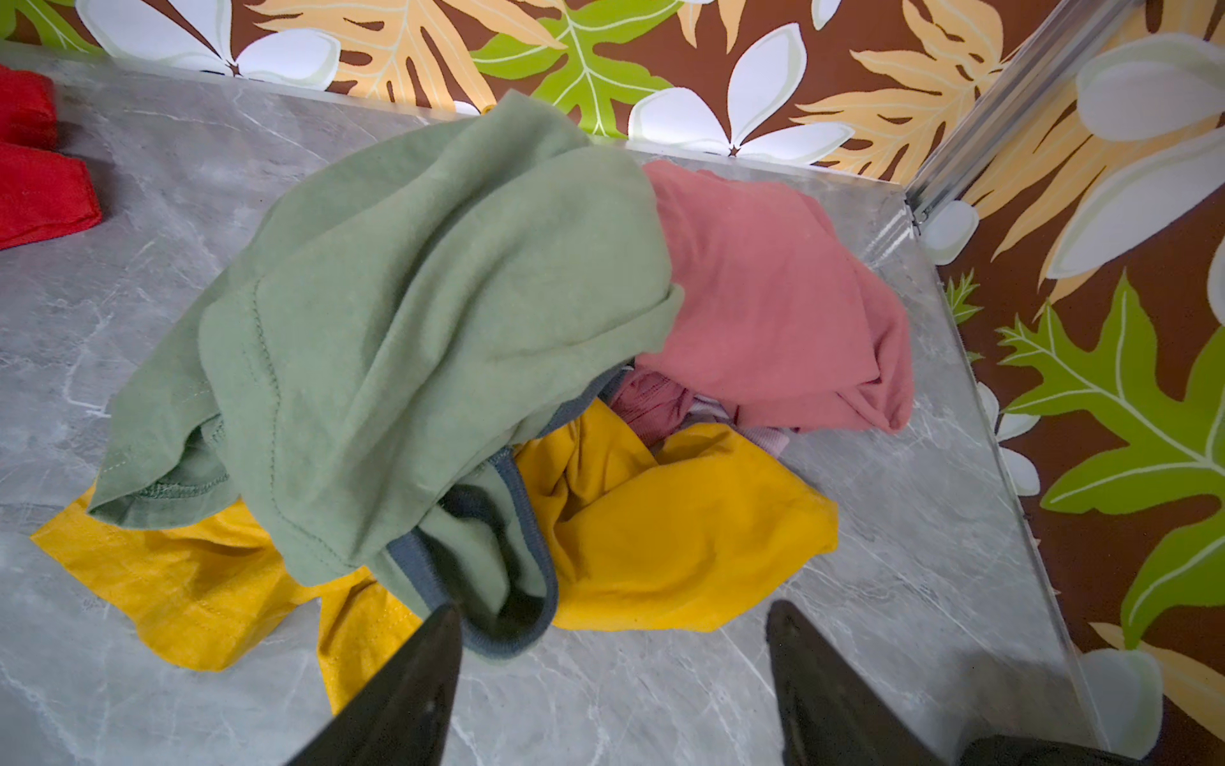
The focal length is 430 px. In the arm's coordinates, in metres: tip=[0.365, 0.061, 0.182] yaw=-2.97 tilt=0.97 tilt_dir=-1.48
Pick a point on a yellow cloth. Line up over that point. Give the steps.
Yellow cloth: at (678, 533)
Where the gripper would land: (576, 630)
Gap right in the image ~ 0.048 m
Gap up in the image ~ 0.038 m
Image right, in the arm's axes = (cos(yaw), sin(yaw)) = (cos(-2.97), sin(-2.97)) = (-0.985, -0.171)
Image up, in the arm's axes = (-sin(yaw), cos(yaw)) = (0.171, -0.985)
Move = gap right * image right + gap up * image up = 0.048 * (-0.985, -0.171) + 0.038 * (0.171, -0.985) = (-0.041, -0.046) m
New position = tip + move = (0.365, 0.061) + (-0.041, -0.046) = (0.324, 0.015) m
Length of the move = sqrt((-0.041)**2 + (-0.046)**2) = 0.062 m
Lined up before the move (within 0.02 m)? 0.062 >= 0.02, so no
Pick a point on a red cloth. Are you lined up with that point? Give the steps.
Red cloth: at (788, 341)
Where the gripper would land: (576, 630)
Gap right in the image ~ 0.129 m
Gap up in the image ~ 0.149 m
Image right, in the arm's axes = (cos(yaw), sin(yaw)) = (cos(-2.97), sin(-2.97)) = (-0.985, -0.171)
Image up, in the arm's axes = (-sin(yaw), cos(yaw)) = (0.171, -0.985)
Move = gap right * image right + gap up * image up = 0.129 * (-0.985, -0.171) + 0.149 * (0.171, -0.985) = (-0.102, -0.169) m
New position = tip + move = (0.365, 0.061) + (-0.102, -0.169) = (0.263, -0.108) m
Length of the move = sqrt((-0.102)**2 + (-0.169)**2) = 0.197 m
Lined up (within 0.02 m)? 0.197 >= 0.02, so no
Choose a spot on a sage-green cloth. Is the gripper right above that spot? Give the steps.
Sage-green cloth: at (453, 275)
Where the gripper would land: (576, 630)
Gap right in the image ~ -0.051 m
Gap up in the image ~ 0.101 m
Image right, in the arm's axes = (cos(yaw), sin(yaw)) = (cos(-2.97), sin(-2.97)) = (-0.985, -0.171)
Image up, in the arm's axes = (-sin(yaw), cos(yaw)) = (0.171, -0.985)
Move = gap right * image right + gap up * image up = -0.051 * (-0.985, -0.171) + 0.101 * (0.171, -0.985) = (0.068, -0.091) m
New position = tip + move = (0.365, 0.061) + (0.068, -0.091) = (0.433, -0.030) m
Length of the move = sqrt(0.068**2 + (-0.091)**2) = 0.114 m
Lined up (within 0.02 m)? 0.114 >= 0.02, so no
